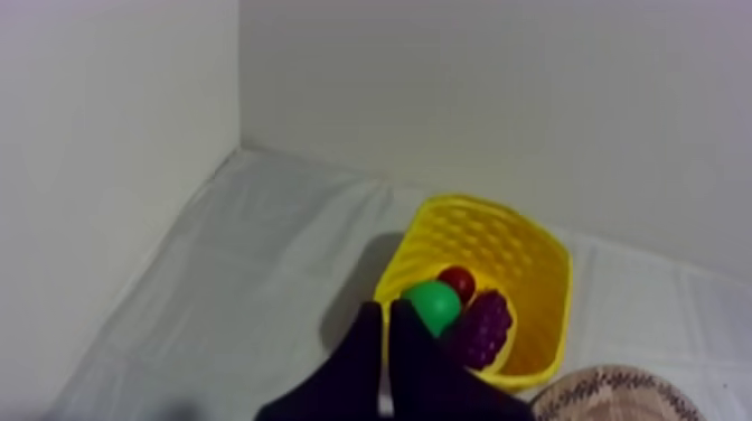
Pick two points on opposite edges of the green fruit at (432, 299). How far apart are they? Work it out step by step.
Actual size ≈ 5.8 cm
Endpoints: (418, 282), (452, 323)
Size in pixels = √((452 − 418)² + (323 − 282)²) = 53 px
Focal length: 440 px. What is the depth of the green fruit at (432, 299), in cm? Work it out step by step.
Distance from the camera = focal length × actual size ÷ size in pixels = 440 × 5.8 ÷ 53 = 48.2 cm
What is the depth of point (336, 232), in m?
0.603
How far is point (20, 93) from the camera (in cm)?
26.4
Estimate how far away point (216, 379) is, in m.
0.420
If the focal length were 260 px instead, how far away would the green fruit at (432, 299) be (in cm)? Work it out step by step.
Distance from the camera = focal length × actual size ÷ size in pixels = 260 × 5.8 ÷ 53 = 28.5 cm
